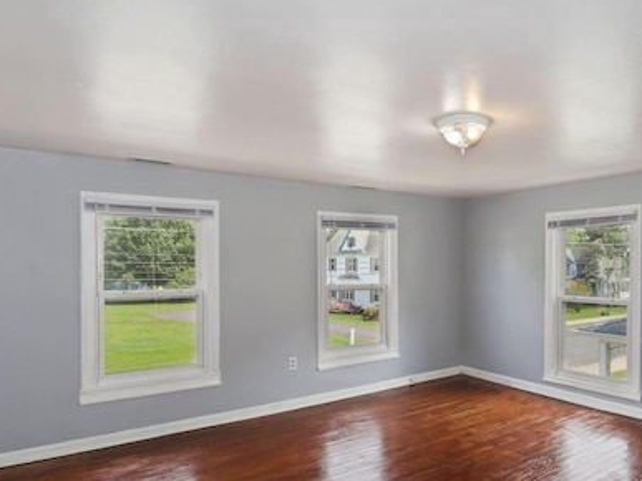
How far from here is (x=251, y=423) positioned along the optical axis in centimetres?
477

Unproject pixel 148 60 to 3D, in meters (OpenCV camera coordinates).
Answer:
(-0.68, -0.72, 2.21)

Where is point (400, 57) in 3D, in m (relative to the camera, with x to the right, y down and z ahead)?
(0.31, -0.71, 1.99)

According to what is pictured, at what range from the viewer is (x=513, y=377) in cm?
563

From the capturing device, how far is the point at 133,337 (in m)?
4.58

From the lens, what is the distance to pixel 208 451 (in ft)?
13.5

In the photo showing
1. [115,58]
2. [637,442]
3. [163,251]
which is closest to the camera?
[115,58]

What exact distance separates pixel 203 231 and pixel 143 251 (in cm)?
52

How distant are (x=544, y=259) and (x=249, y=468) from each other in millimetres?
3521

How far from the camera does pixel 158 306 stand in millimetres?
4666

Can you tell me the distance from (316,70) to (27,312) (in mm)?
3091

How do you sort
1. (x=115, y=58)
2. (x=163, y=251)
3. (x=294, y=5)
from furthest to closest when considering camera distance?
(x=163, y=251), (x=115, y=58), (x=294, y=5)

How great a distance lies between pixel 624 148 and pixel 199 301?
3.71 m

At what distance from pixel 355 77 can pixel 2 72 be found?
1509mm

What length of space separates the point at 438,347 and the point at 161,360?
10.3 feet

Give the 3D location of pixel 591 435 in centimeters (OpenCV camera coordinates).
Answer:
(222, 161, 398)

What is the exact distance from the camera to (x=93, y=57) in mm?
2214

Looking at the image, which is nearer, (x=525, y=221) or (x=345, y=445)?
(x=345, y=445)

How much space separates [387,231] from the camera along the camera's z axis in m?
5.83

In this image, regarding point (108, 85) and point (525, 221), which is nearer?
point (108, 85)

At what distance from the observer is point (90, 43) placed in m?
2.07

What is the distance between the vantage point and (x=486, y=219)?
19.6 ft

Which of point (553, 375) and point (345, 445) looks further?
point (553, 375)
